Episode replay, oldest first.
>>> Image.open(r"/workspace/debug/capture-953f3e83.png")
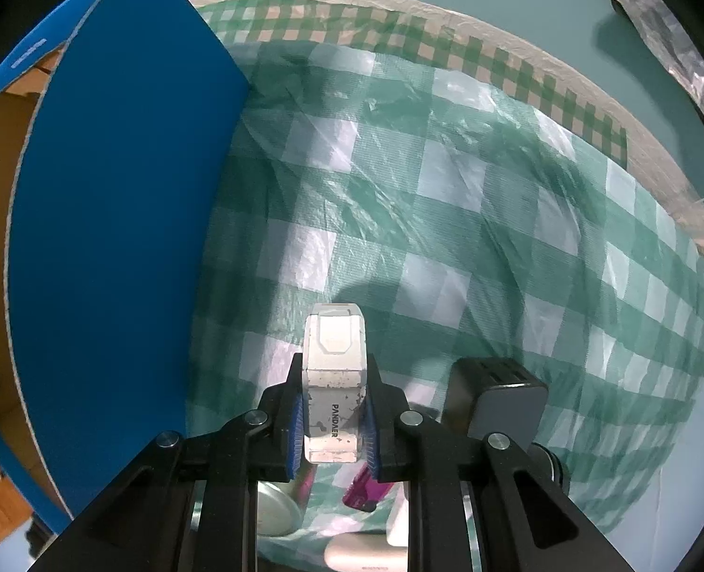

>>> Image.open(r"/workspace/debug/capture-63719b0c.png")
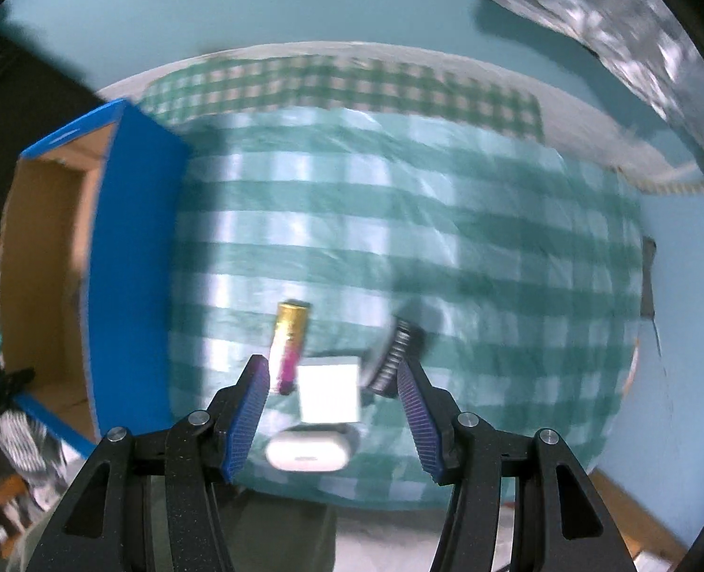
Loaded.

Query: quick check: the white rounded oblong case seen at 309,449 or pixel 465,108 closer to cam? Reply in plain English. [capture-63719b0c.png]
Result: It looks like the white rounded oblong case seen at 309,449 is nearer.
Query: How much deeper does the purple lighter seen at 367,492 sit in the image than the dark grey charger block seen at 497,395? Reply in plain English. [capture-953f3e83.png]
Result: 1.5 inches.
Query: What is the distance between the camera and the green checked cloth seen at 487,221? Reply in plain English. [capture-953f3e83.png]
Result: The depth is 5.3 inches.
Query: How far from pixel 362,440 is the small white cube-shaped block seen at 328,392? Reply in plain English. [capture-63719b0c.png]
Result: I'd say 2.8 inches.
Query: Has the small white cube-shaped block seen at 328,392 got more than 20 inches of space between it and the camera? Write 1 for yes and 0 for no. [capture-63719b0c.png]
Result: 0
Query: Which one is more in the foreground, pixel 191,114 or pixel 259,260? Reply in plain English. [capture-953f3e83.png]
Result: I'd say pixel 191,114.
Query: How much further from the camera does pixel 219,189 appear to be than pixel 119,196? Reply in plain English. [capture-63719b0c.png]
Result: My estimate is 3.4 inches.
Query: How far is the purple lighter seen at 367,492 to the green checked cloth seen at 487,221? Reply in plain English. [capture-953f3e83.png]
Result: I'd say 6.6 inches.
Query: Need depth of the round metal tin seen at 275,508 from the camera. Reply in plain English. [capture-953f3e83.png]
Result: Somewhere near 3.4 inches.
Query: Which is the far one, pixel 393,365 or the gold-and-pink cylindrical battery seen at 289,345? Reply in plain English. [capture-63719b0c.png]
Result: The gold-and-pink cylindrical battery seen at 289,345, by depth.
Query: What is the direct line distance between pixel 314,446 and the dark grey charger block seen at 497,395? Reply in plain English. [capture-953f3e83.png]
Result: Straight line: 3.0 inches.
